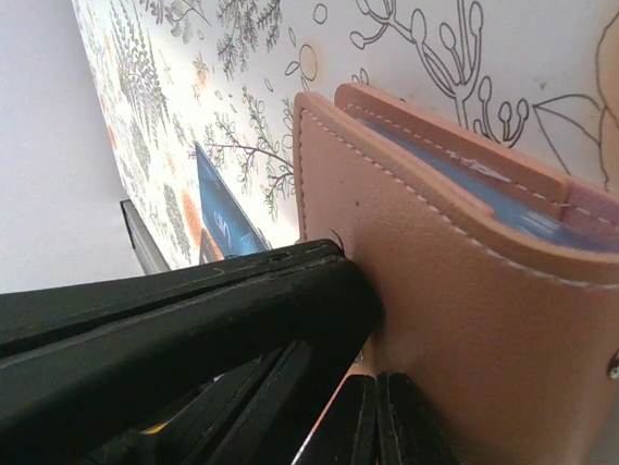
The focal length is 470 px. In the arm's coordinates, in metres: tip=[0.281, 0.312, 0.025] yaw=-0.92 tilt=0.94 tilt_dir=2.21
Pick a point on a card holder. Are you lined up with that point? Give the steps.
Card holder: pixel (520, 304)
Where the gripper would land, going straight down: (383, 397)
Error right in the picture ~ 0.029 m
Error up in the picture ~ 0.038 m
Picture right, in the arm's axes = (cos(yaw), sin(yaw)) = (cos(-0.92), sin(-0.92)) = (0.606, -0.796)
Picture up, in the arm's axes = (-sin(yaw), cos(yaw)) = (0.796, 0.606)
Move = error right * picture right + error up * picture up = 0.029 * (0.606, -0.796) + 0.038 * (0.796, 0.606) = (0.048, 0.000) m
Goal = tip + move = (0.281, 0.312) + (0.048, 0.000) = (0.329, 0.312) m
Distance to move = sqrt(0.048**2 + 0.000**2) = 0.048 m
Lined up (within 0.02 m)? 0.048 >= 0.02, so no
